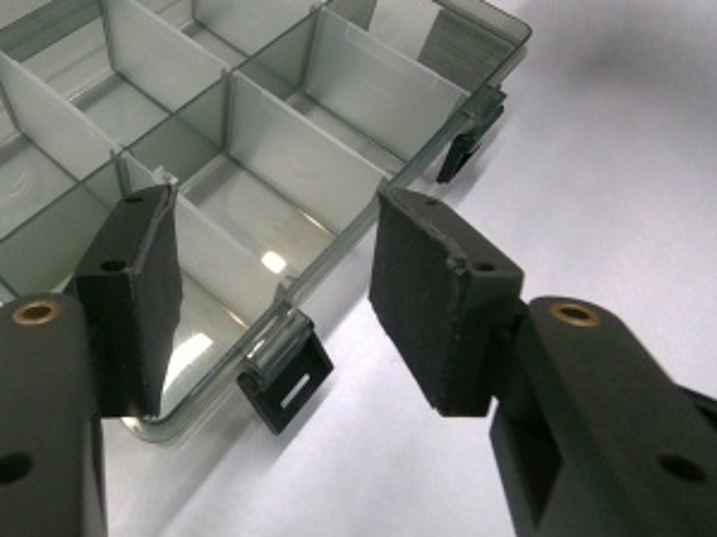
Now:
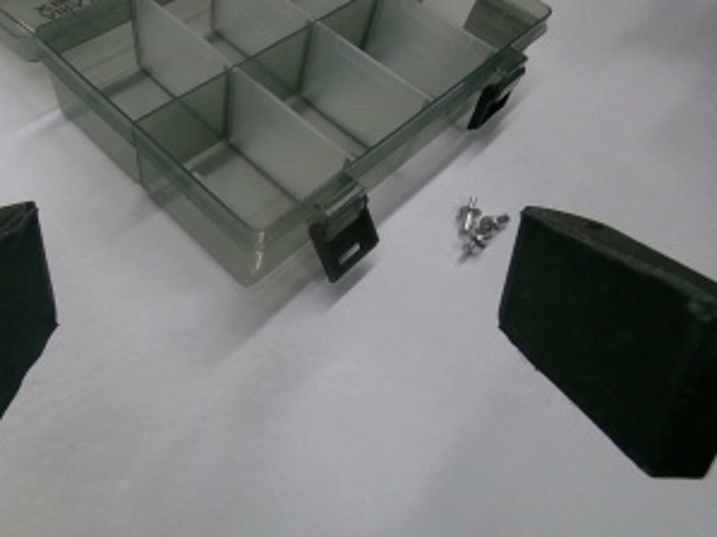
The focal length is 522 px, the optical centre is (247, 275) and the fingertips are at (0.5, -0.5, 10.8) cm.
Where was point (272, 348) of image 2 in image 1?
[200, 531]
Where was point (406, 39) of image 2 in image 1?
[355, 72]
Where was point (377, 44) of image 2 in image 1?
[320, 76]
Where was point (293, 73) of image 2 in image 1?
[214, 131]
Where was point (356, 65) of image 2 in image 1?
[289, 124]
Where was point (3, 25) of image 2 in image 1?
out of view
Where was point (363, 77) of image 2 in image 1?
[300, 137]
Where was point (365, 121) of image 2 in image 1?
[310, 191]
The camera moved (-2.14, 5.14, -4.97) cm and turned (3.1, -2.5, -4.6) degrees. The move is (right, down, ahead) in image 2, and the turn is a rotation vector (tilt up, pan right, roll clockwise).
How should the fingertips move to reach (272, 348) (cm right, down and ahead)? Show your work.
Same point in image 1: (200, 531)
Lens distortion: small
Without the rotation = (200, 531) rotated by (-3.1, 2.5, 4.6) degrees = (200, 562)
Disparity in y = 562 - 348 = 214 px
Pixels from centre = 562 - 275 = 287 px
Depth = (focal length × move down - pixels from centre × move ahead) / disparity = (522 × 5.14 - 287 × (-4.97)) / 214 = (2683.08 - (-1426.39)) / 214 = 4109.47 / 214 = 19.2 cm
Right of the camera = (x - centre x) × depth / focal length = (272 - 247) × 19.2 / 522 = 0.9 cm
Down from the camera = (y - centre y) × depth / focal length = (348 - 275) × 19.2 / 522 = 2.7 cm
From the fingertips = (right, down, depth) - fingertips = (0.9, 2.7, 19.2) - (0.5, -0.5, 10.8) = (0.4, 3.2, 8.4) cm
Between the fingers? no
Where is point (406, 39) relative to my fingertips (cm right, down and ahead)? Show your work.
Same point in image 1: (355, 72)
Lens distortion: small
Without the rotation = (355, 72) rotated by (-3.1, 2.5, 4.6) degrees = (391, 112)
Disparity in y = 112 - 39 = 73 px
Pixels from centre = 112 - 275 = -163 px
Depth = (focal length × move down - pixels from centre × move ahead) / disparity = (522 × 5.14 - (-163) × (-4.97)) / 73 = (2683.08 - 810.11) / 73 = 1872.97 / 73 = 25.7 cm
Right of the camera ≈ 7.9 cm
Down from the camera ≈ -11.7 cm
From the fingertips = (right, down, depth) - fingertips = (7.9, -11.7, 25.7) - (0.5, -0.5, 10.8) = (7.4, -11.2, 14.9) cm
Between the fingers? no
